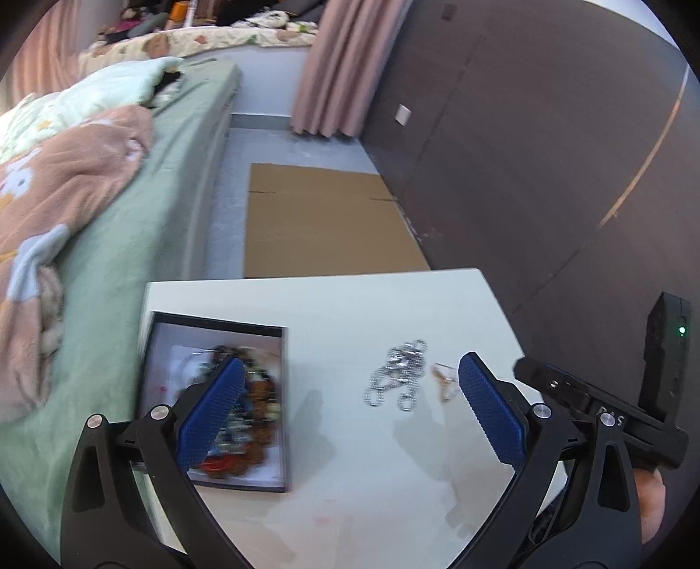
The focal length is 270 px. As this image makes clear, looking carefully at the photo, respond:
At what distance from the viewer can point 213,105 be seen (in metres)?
0.600

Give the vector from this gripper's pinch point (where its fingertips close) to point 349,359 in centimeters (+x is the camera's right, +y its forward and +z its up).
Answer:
(0.0, 12.1, -4.1)

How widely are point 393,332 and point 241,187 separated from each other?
1.014 metres

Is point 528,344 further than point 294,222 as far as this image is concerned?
No

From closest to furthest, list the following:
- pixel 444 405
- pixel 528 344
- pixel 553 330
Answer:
pixel 444 405 → pixel 553 330 → pixel 528 344

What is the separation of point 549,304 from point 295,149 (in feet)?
4.538

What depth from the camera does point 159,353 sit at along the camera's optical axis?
166mm

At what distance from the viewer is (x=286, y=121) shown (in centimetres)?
142.4

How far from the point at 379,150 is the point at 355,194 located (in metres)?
0.392

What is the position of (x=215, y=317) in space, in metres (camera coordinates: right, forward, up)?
(-0.129, 0.234, -0.036)

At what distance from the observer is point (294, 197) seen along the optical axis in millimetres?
1086

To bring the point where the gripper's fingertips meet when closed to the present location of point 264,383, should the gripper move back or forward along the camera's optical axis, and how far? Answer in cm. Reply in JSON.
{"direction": "forward", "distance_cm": 6.8}

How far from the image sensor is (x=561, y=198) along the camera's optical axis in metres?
0.511

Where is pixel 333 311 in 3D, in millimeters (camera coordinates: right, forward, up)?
(-18, 279, -32)

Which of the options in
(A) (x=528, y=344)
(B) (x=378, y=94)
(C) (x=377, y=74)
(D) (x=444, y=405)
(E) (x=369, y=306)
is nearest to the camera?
(D) (x=444, y=405)

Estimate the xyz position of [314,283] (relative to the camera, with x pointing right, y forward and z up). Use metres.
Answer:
(-0.039, 0.294, -0.003)

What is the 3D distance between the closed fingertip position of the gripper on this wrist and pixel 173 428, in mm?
89

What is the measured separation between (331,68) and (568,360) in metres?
1.582

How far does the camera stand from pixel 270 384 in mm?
202

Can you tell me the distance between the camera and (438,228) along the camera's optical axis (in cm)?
99.4

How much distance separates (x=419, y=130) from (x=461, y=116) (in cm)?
26.6

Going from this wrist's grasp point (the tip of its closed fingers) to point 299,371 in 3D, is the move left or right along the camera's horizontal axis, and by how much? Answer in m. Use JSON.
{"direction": "left", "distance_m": 0.045}

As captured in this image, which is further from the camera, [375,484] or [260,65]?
[260,65]

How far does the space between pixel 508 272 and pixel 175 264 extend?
81.8 centimetres

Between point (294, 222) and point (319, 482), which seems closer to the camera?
point (319, 482)

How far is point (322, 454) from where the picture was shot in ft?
0.623

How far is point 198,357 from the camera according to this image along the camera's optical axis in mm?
202
